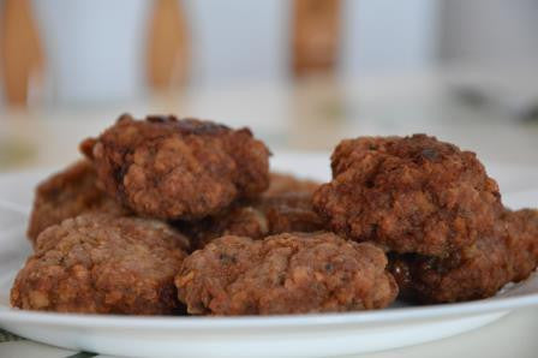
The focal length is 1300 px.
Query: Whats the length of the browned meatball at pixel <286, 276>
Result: 65 millimeters
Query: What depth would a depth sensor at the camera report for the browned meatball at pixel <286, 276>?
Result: 392 millimeters
